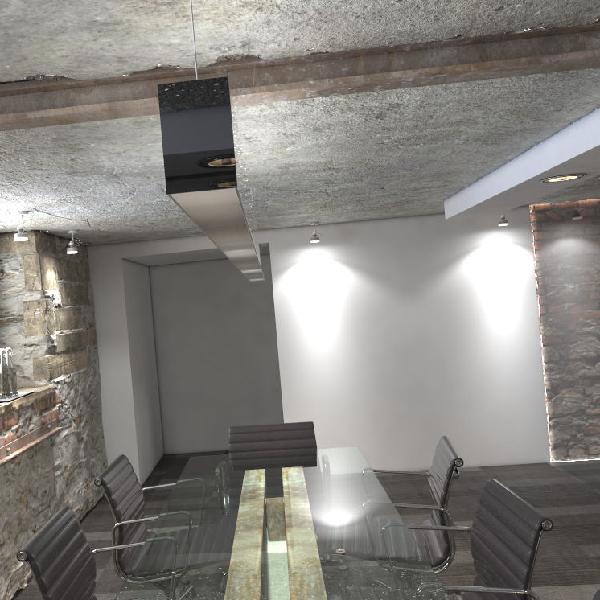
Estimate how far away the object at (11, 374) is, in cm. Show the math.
Edges: (7, 347), (11, 395)
Real size ≈ 29.6 cm
Apparent size = √((11 − 7)² + (395 − 347)²) = 48 px
Focal length ≈ 710 px
Distance = focal length × real size ÷ apparent size = 710 × 29.6 ÷ 48 = 437.8 cm
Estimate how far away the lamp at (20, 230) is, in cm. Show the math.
Edges: (22, 210), (20, 241)
Real size ≈ 17.9 cm
Apparent size = √((22 − 20)² + (241 − 210)²) = 31 px
Distance = focal length × real size ÷ apparent size = 710 × 17.9 ÷ 31 = 410.0 cm
